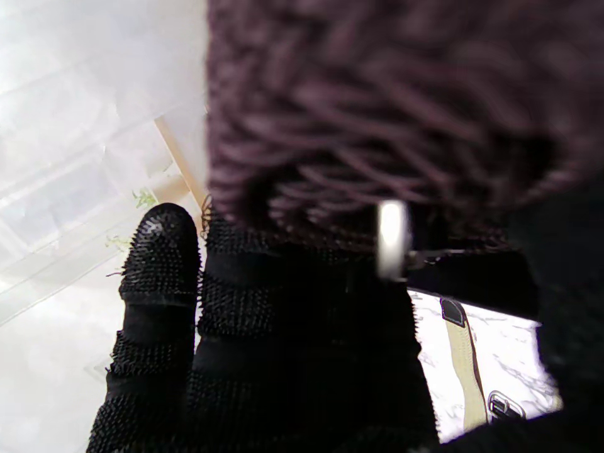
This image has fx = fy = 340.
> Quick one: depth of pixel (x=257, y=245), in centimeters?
7.9cm
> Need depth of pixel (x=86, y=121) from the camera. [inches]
12.4in
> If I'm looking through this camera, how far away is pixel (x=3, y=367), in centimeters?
34.2cm
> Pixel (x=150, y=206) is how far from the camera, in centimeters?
38.2cm
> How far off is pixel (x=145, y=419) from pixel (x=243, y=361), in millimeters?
36mm
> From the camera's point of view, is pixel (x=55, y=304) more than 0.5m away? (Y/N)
N
